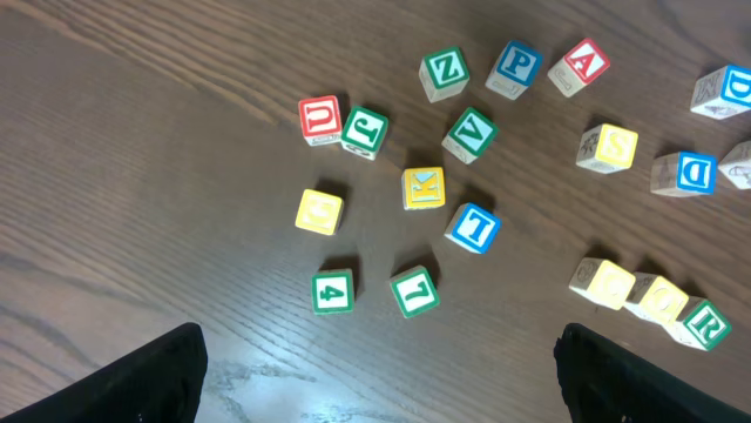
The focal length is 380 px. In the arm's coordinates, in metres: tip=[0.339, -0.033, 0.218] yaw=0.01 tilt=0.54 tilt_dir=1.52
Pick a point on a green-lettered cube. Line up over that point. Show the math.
Green-lettered cube: at (332, 283)
Spot straight below the gripper: (365, 275)
Offset right in the picture: about -0.025 m
Offset up in the picture: about -0.005 m
Picture right, in the arm's axes = (cos(yaw), sin(yaw)) = (cos(0.01), sin(0.01)) = (1.000, 0.010)
Picture up, in the arm's axes = (-sin(yaw), cos(yaw)) = (-0.010, 1.000)
Move = offset right * picture right + offset up * picture up = -0.025 * (1.000, 0.010) + (-0.005) * (-0.010, 1.000) = (-0.025, -0.005) m
Target = tip + move = (0.339, -0.033) + (-0.025, -0.005) = (0.314, -0.038) m
Distance to move = sqrt((-0.025)^2 + (-0.005)^2) = 0.025 m
Lined up already (within 0.02 m)? 0.025 >= 0.02, so no
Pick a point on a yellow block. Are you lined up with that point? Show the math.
Yellow block: at (319, 210)
Spot straight below the gripper: (365, 275)
Offset right in the picture: about -0.036 m
Offset up in the picture: about 0.051 m
Picture right, in the arm's axes = (cos(yaw), sin(yaw)) = (cos(0.01), sin(0.01)) = (1.000, 0.010)
Picture up, in the arm's axes = (-sin(yaw), cos(yaw)) = (-0.010, 1.000)
Move = offset right * picture right + offset up * picture up = -0.036 * (1.000, 0.010) + 0.051 * (-0.010, 1.000) = (-0.037, 0.051) m
Target = tip + move = (0.339, -0.033) + (-0.037, 0.051) = (0.302, 0.018) m
Distance to move = sqrt((-0.037)^2 + 0.051^2) = 0.063 m
Lined up (within 0.02 m)? 0.063 >= 0.02, so no
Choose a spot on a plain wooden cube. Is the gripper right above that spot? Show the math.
Plain wooden cube: at (601, 282)
Spot straight below the gripper: (365, 275)
Offset right in the picture: about 0.182 m
Offset up in the picture: about -0.002 m
Picture right, in the arm's axes = (cos(yaw), sin(yaw)) = (cos(0.01), sin(0.01)) = (1.000, 0.010)
Picture up, in the arm's axes = (-sin(yaw), cos(yaw)) = (-0.010, 1.000)
Move = offset right * picture right + offset up * picture up = 0.182 * (1.000, 0.010) + (-0.002) * (-0.010, 1.000) = (0.182, 0.000) m
Target = tip + move = (0.339, -0.033) + (0.182, 0.000) = (0.521, -0.033) m
Distance to move = sqrt(0.182^2 + 0.000^2) = 0.182 m
Lined up (within 0.02 m)? 0.182 >= 0.02, so no
